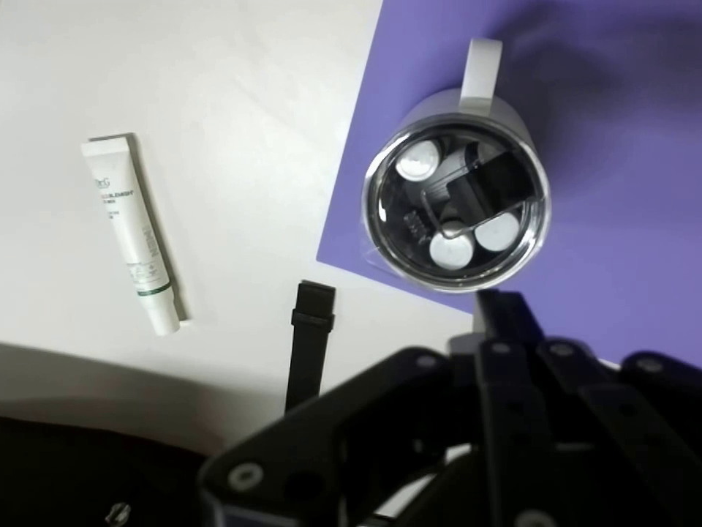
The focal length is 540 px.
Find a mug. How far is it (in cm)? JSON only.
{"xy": [455, 206], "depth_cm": 24.9}
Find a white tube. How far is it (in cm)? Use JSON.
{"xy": [107, 156], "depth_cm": 35.3}
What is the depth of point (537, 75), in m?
0.306
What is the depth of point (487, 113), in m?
0.231
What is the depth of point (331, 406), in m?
0.104
